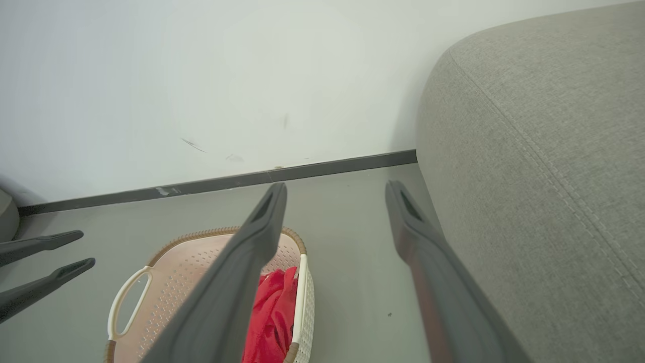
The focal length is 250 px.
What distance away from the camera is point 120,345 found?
13.34 inches

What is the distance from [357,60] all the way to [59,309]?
2.990 ft

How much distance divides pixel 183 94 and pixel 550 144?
1.973 feet

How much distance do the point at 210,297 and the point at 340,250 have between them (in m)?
0.495

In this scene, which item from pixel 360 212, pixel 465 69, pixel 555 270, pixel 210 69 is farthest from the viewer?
pixel 360 212

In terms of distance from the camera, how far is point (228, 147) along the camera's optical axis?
63.1 centimetres

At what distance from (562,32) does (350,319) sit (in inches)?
19.79

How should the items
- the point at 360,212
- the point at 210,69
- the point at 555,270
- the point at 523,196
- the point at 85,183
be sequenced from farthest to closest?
the point at 85,183, the point at 360,212, the point at 210,69, the point at 523,196, the point at 555,270

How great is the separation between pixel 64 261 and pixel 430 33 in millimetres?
1072

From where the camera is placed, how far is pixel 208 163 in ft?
2.215

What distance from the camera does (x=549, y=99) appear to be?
211 millimetres

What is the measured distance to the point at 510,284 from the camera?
20.8 cm

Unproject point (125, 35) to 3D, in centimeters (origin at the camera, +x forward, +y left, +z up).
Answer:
(43.5, 36.2, 26.3)

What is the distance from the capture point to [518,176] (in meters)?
0.208

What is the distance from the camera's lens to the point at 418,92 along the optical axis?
1.657 feet

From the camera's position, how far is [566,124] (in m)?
0.191

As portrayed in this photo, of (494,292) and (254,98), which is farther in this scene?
(254,98)

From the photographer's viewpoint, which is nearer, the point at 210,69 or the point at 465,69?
the point at 465,69

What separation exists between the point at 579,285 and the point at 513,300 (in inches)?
2.48

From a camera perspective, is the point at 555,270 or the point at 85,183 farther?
the point at 85,183

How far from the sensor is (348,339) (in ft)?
1.375

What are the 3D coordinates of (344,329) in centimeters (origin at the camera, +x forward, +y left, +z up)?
(43.0, -3.8, -26.4)

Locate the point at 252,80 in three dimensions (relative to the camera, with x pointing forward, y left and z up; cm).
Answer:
(49.8, 14.3, 19.9)
